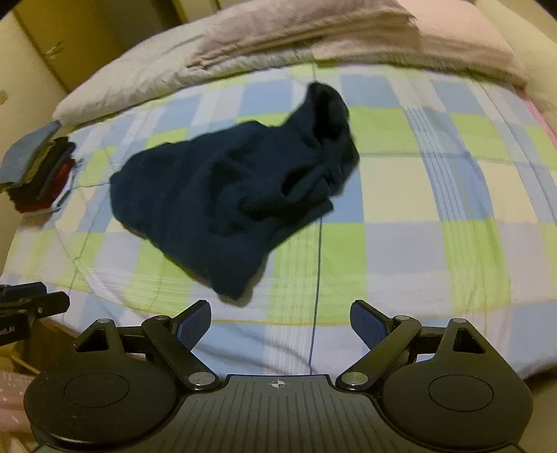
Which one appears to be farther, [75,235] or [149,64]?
[149,64]

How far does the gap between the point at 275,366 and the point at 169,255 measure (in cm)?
28.3

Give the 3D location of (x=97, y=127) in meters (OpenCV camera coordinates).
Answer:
(-0.822, -0.523, 0.876)

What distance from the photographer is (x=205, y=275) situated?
0.41 meters

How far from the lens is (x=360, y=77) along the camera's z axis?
63.1cm

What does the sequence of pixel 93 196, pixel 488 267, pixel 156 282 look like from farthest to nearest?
1. pixel 93 196
2. pixel 156 282
3. pixel 488 267

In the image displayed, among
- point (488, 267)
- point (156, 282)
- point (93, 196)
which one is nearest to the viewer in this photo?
point (488, 267)

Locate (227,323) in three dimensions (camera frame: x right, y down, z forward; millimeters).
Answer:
(-85, 131, 407)

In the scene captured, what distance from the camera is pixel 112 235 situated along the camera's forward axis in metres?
0.56

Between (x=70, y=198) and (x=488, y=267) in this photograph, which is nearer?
(x=488, y=267)

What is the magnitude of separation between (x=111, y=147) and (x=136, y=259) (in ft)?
1.78

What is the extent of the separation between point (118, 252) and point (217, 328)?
32.6cm

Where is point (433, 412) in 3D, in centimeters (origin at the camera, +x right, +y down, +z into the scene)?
(3.4, 3.8, 4.1)

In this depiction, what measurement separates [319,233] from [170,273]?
0.959 feet

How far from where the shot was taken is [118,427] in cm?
3.6

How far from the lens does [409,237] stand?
40.8cm

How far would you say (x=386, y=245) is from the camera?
0.41 metres

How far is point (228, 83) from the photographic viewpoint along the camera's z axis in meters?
0.76

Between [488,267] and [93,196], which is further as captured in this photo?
[93,196]

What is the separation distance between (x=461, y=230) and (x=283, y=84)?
631 millimetres

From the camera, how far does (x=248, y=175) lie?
0.47 meters

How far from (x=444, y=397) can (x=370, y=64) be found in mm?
895

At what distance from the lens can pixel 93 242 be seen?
22.42 inches
